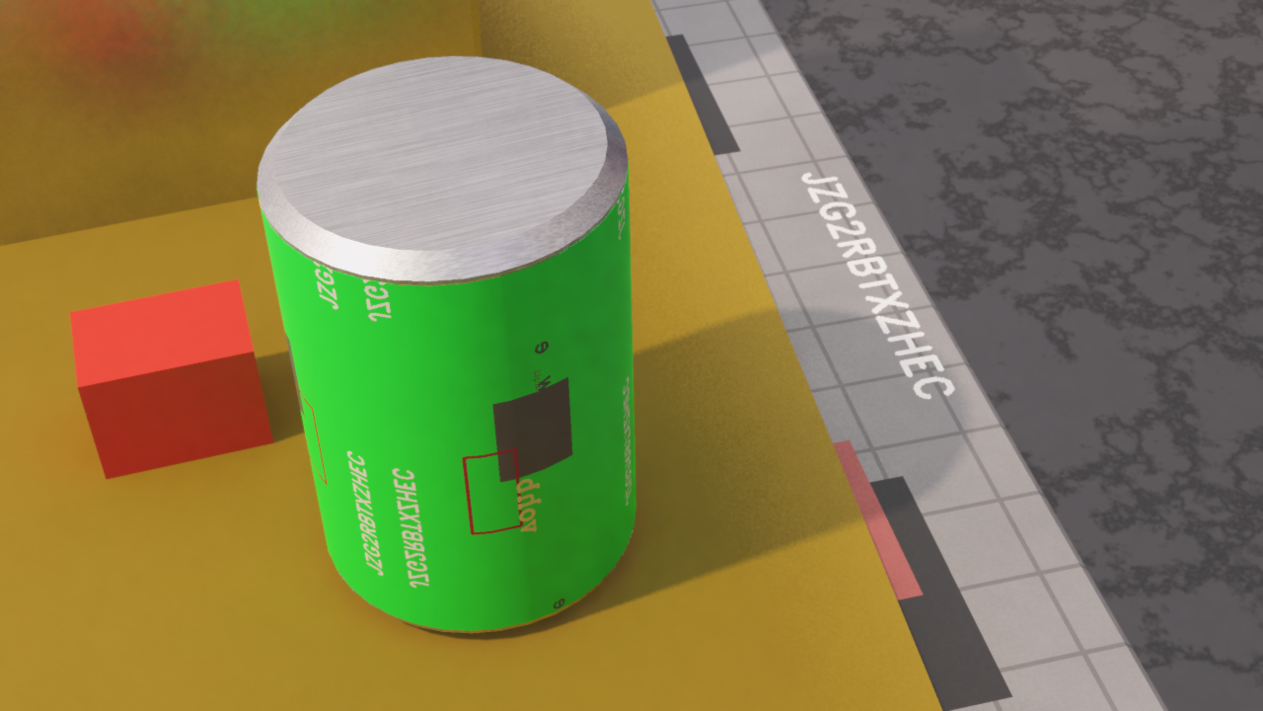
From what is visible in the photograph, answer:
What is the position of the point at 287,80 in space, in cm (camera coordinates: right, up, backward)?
(-9.7, 7.8, -50.1)

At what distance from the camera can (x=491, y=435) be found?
0.355m

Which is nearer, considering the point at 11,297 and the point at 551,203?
the point at 551,203

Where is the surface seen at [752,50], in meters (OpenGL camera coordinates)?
(0.040, 0.100, -0.579)

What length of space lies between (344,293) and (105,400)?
0.116 m

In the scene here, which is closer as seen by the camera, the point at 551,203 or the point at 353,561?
the point at 551,203

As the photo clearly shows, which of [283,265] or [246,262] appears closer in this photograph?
[283,265]

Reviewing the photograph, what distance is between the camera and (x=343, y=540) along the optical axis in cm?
39.2

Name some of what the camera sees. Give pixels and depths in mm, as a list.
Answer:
- can [460, 335]: 336 mm

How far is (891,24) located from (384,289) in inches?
58.45

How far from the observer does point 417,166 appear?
346 mm

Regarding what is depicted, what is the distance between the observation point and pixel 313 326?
347mm

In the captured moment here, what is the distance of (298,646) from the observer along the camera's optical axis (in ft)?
1.306

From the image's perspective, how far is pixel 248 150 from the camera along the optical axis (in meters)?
0.512

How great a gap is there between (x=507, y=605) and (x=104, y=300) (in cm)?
17.0

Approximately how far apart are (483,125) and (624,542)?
0.353 ft

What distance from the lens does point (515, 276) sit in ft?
1.084

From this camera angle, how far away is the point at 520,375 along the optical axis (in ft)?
1.138
